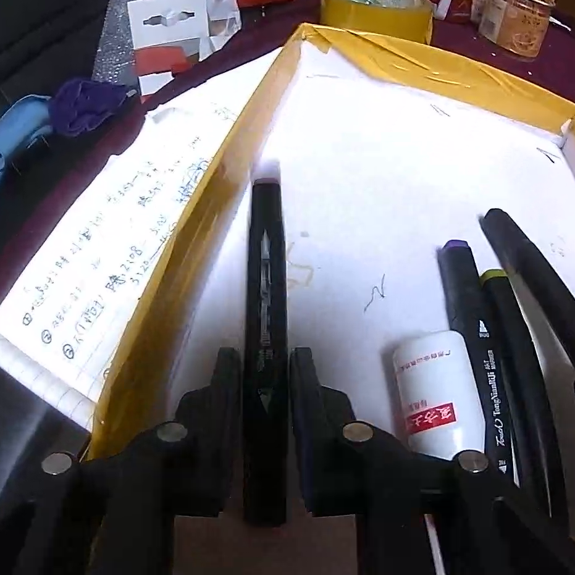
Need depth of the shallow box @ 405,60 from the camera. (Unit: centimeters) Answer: 22.7 cm or so.
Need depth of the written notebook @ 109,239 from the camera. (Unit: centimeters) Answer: 17.1 cm or so.
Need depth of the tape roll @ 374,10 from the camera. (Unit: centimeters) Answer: 25.7 cm or so.
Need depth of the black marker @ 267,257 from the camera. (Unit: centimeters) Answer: 14.4 cm or so.
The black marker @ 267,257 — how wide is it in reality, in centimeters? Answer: Somewhere near 1.4 cm.
